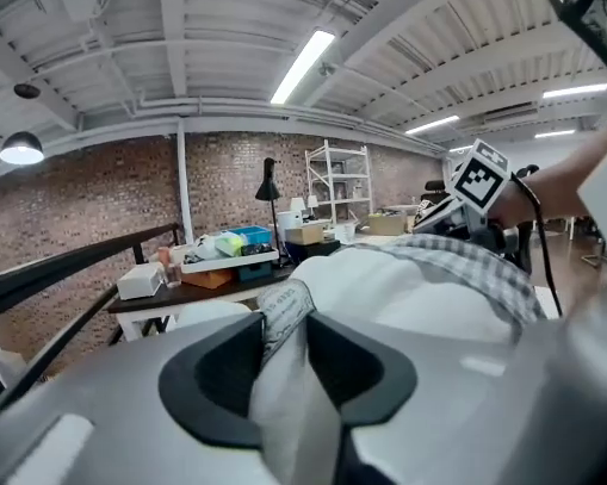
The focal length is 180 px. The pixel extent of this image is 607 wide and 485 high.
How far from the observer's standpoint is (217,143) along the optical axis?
239.8 cm

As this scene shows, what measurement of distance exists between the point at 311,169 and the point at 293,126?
2.952 ft

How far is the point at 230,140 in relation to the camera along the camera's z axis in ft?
8.163

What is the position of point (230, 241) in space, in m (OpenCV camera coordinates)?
(-0.300, -0.002, 0.711)

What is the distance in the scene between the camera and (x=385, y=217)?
1.199 meters

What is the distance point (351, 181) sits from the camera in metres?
3.643

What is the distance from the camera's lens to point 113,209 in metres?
1.780

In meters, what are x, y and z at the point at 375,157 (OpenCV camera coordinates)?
(1.783, -2.016, 4.035)

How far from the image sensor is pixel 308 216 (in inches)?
119.63

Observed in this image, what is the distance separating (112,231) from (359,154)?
4.265 meters

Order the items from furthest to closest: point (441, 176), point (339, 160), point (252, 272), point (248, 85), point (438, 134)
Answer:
point (441, 176)
point (438, 134)
point (339, 160)
point (248, 85)
point (252, 272)

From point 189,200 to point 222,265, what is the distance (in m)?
2.322

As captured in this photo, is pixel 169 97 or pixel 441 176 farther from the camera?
pixel 441 176

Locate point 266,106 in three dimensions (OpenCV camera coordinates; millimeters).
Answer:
(-518, -2072, 2272)

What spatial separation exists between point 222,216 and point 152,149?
1542 millimetres

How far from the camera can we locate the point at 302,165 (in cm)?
315.8

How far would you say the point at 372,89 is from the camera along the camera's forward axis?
8.333 ft

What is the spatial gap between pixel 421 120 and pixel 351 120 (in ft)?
7.148

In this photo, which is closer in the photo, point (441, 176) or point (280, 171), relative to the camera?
point (280, 171)

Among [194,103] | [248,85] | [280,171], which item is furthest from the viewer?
[280,171]

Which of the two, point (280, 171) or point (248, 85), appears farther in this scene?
point (280, 171)

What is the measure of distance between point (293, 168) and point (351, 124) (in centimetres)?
158.9

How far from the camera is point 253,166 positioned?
273.8 centimetres
